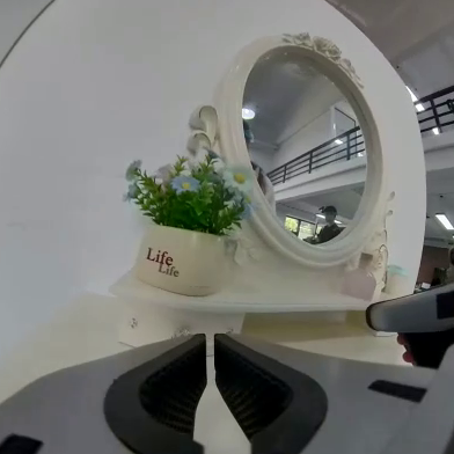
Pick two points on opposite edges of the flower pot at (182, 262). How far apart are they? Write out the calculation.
True size ≈ 7.3 cm
Edges: (175, 294), (187, 231)
Size in the image = √((187 − 175)² + (294 − 231)²) = 64 px
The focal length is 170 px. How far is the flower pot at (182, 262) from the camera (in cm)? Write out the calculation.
Depth = focal length × true size / size in the image = 170 × 7.3 / 64 = 19.4 cm
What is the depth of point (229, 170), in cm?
16.3
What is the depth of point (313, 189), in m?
0.370
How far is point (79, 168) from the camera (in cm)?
28.3
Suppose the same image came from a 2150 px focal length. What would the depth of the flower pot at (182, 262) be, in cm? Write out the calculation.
Depth = focal length × true size / size in the image = 2150 × 7.3 / 64 = 245.2 cm
